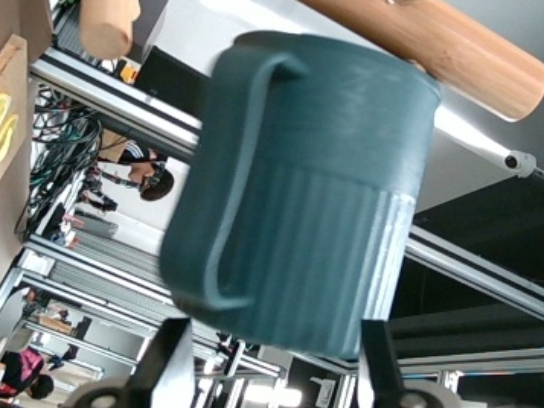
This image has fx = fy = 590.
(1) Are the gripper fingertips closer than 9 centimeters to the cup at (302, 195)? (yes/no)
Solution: yes
